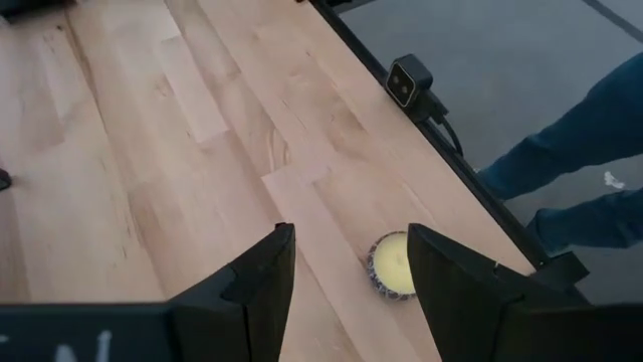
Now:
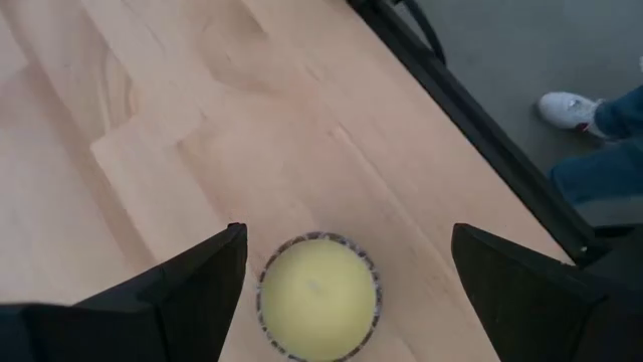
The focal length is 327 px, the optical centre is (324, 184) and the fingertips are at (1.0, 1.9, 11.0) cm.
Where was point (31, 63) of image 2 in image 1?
[230, 130]
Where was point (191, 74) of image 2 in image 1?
[322, 146]
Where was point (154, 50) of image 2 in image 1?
[301, 131]
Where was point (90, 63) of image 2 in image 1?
[264, 134]
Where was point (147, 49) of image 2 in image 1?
[297, 130]
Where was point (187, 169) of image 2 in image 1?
[319, 197]
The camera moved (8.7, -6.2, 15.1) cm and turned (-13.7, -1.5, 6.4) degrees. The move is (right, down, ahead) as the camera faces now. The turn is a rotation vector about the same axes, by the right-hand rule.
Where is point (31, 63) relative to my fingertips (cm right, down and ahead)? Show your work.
In image 1: (230, 130)
Lens distortion: small
Without the rotation = (230, 130) rotated by (13.7, 1.5, -6.4) degrees = (223, 57)
Disparity in x = 223 − 31 = 192 px
Pixels from centre = 223 − 324 = -101 px
Depth = (focal length × move right − pixels from centre × move ahead) / disparity = (327 × 8.7 − (-101) × 15.1) / 192 = (2844.9 − (-1525.1)) / 192 = 4370 / 192 = 22.8 cm
Right of the camera ≈ -20.7 cm
Down from the camera ≈ -8.5 cm
Offset = (right, down, depth) − fingertips = (-20.7, -8.5, 22.8) − (1.0, 1.9, 11.0) = (-21.7, -10.4, 11.8) cm
Would the fingertips close on that exact spot? no
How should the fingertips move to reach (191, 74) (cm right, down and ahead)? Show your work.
In image 1: (322, 146)
Lens distortion: small
Without the rotation = (322, 146) rotated by (13.7, 1.5, -6.4) degrees = (322, 63)
Disparity in x = 322 − 191 = 131 px
Pixels from centre = 322 − 324 = -2 px
Depth = (focal length × move right − pixels from centre × move ahead) / disparity = (327 × 8.7 − (-2) × 15.1) / 131 = (2844.9 − (-30.2)) / 131 = 2875.1 / 131 = 21.9 cm
Right of the camera = (x − centre x) × depth / focal length = (191 − 324) × 21.9 / 327 = -8.9 cm
Down from the camera = (y − centre y) × depth / focal length = (74 − 184) × 21.9 / 327 = -7.4 cm
Offset = (right, down, depth) − fingertips = (-8.9, -7.4, 21.9) − (1.0, 1.9, 11.0) = (-9.9, -9.3, 10.9) cm
Would the fingertips close on that exact spot? no
